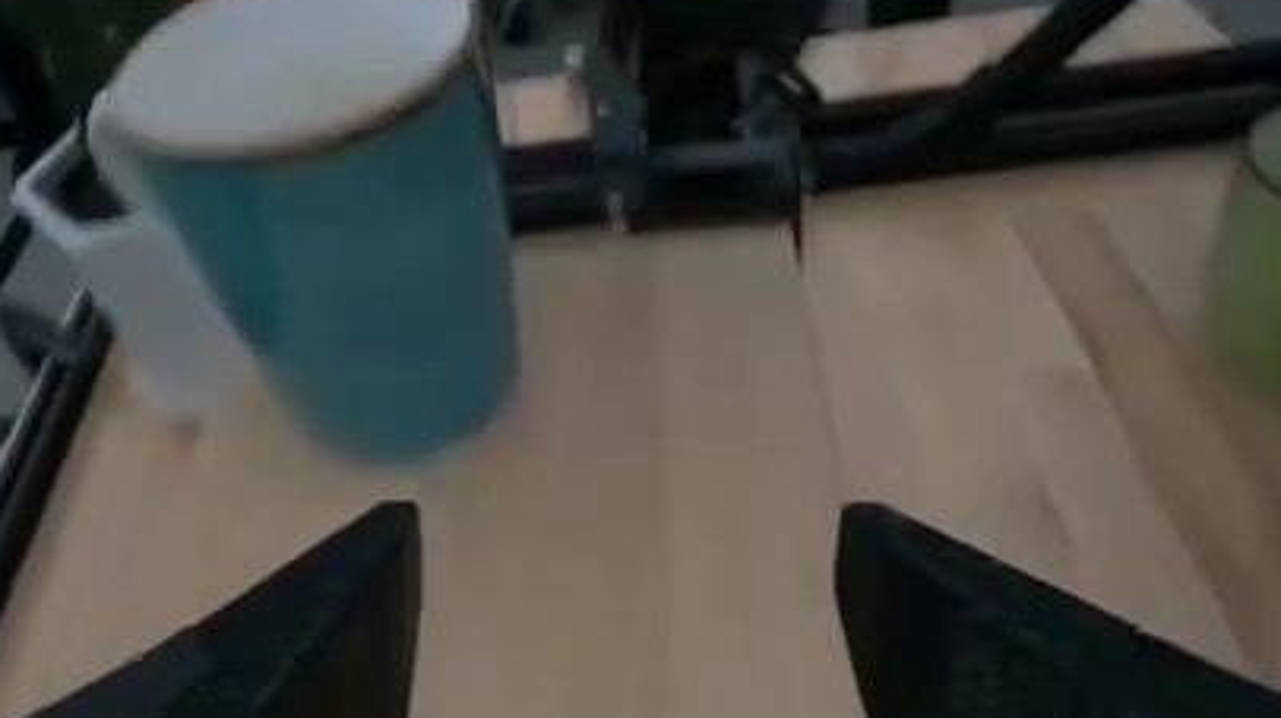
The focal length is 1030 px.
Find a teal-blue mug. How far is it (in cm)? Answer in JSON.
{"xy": [298, 112], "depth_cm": 22.9}
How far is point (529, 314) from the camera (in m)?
0.35
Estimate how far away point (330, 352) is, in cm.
27.0
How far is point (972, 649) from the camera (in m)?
0.08
